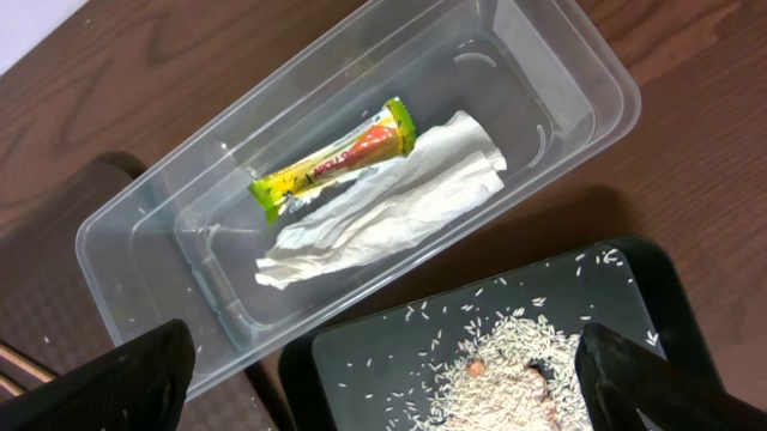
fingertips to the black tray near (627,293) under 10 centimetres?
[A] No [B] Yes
[A]
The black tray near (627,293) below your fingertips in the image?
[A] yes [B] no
[B]
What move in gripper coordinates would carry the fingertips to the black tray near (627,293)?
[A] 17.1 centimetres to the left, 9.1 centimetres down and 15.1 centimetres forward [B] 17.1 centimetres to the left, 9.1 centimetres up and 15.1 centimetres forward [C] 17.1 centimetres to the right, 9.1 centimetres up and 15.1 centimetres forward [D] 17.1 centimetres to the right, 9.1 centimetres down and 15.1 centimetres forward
[D]
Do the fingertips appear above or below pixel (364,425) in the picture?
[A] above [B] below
[A]
